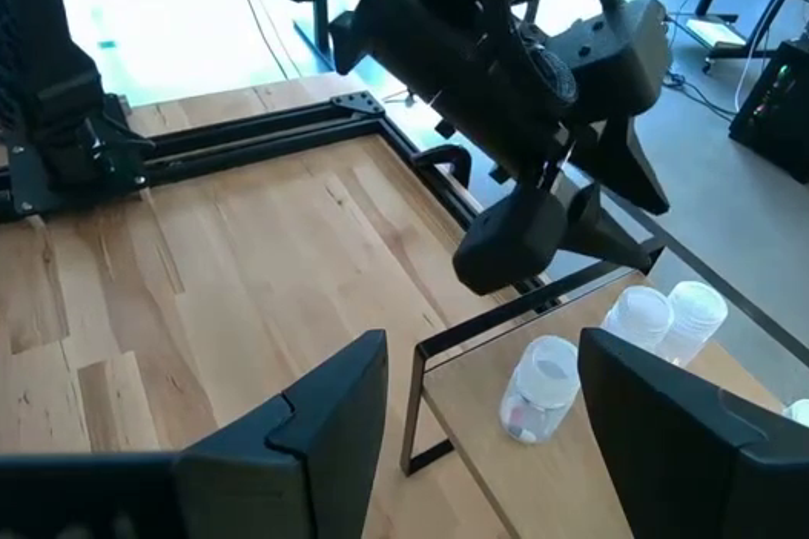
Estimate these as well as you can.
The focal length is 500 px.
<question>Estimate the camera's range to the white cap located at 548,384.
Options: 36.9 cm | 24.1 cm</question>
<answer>24.1 cm</answer>
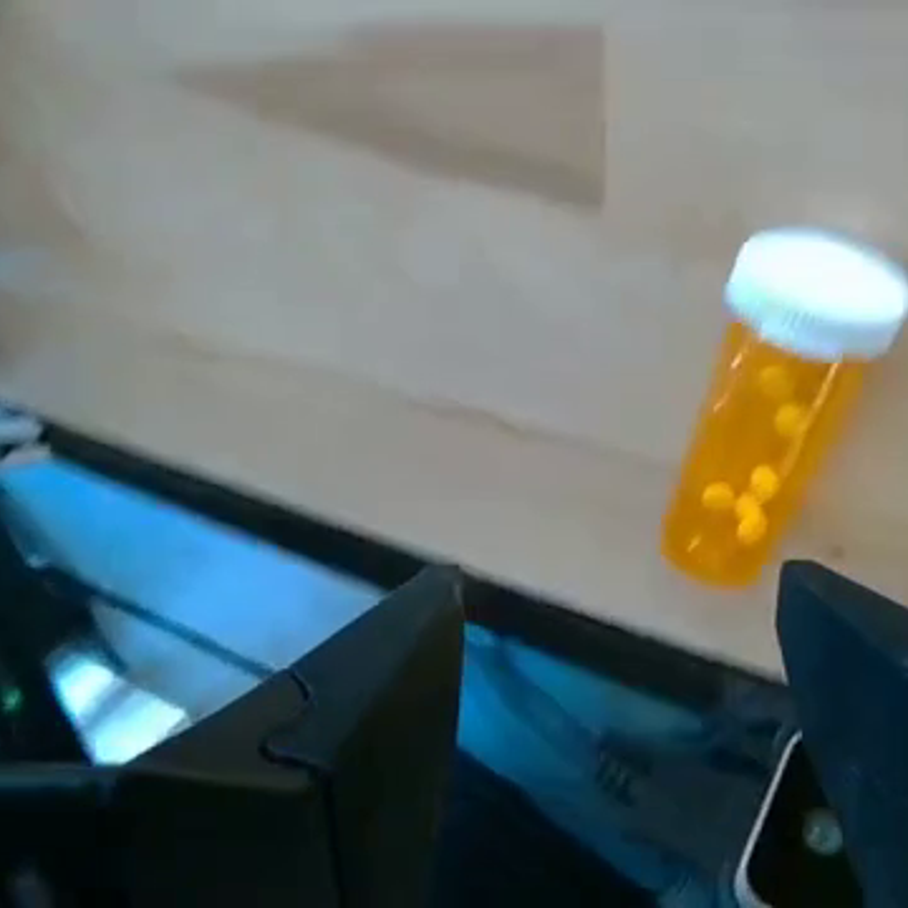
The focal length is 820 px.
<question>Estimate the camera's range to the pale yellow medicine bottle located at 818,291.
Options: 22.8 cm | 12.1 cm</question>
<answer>12.1 cm</answer>
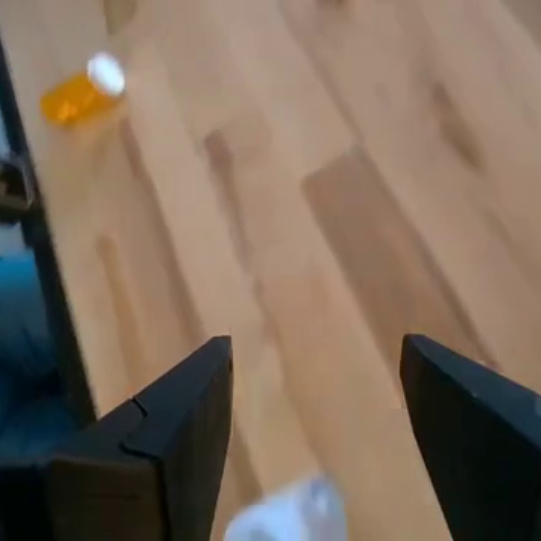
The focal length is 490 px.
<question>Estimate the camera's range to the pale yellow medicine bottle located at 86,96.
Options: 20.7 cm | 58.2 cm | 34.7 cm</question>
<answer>34.7 cm</answer>
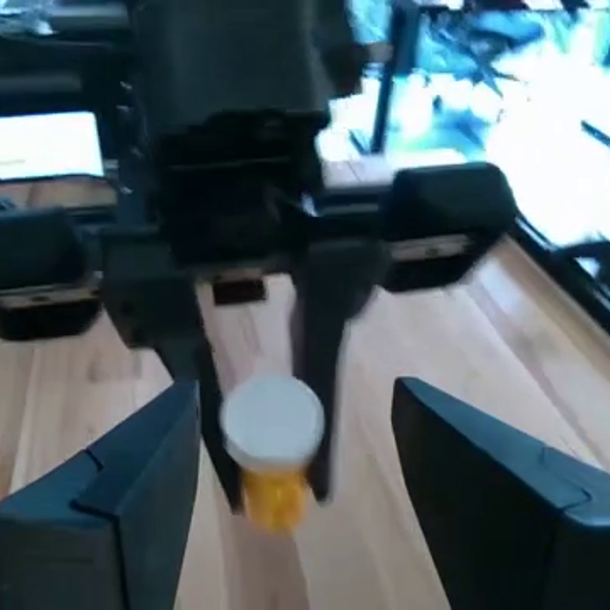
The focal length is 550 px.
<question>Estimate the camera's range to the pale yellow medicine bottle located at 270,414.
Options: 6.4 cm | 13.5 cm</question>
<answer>13.5 cm</answer>
